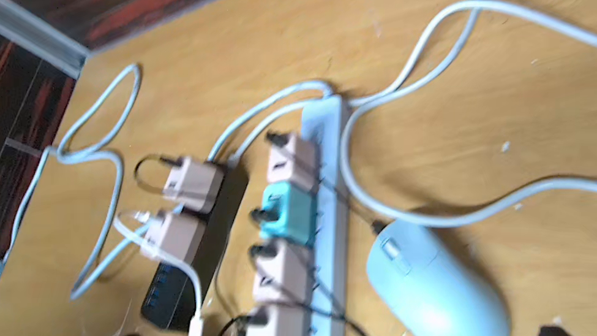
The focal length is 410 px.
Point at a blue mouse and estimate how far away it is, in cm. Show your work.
Pixel: (441, 298)
Endpoints: (408, 328), (467, 268)
Size in pixels = √((467 - 408)² + (328 - 268)²) = 84 px
True size ≈ 5.5 cm
Depth = focal length × true size / size in pixels = 410 × 5.5 / 84 = 26.8 cm
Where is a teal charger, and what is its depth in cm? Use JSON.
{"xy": [286, 211], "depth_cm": 31.9}
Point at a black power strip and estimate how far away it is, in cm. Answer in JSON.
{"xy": [168, 306], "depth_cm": 39.7}
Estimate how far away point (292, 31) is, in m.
0.523
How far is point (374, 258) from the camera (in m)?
0.319
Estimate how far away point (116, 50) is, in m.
0.756
